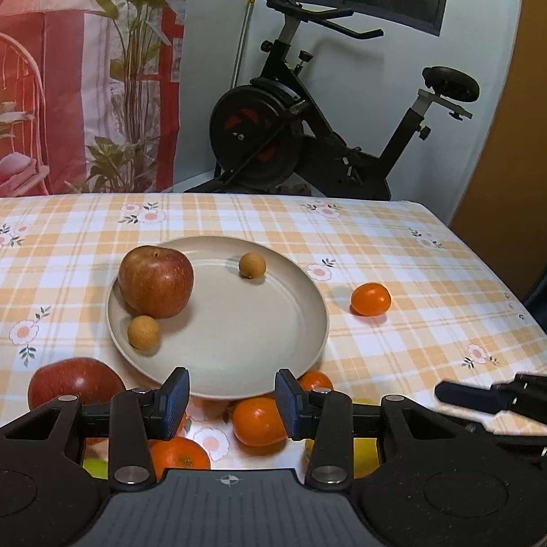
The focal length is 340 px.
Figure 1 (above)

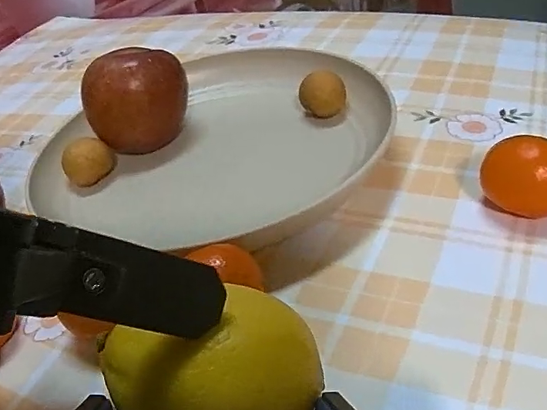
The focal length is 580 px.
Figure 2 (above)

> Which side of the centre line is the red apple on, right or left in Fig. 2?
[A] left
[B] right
[A] left
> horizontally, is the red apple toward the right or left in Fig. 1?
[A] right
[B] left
[B] left
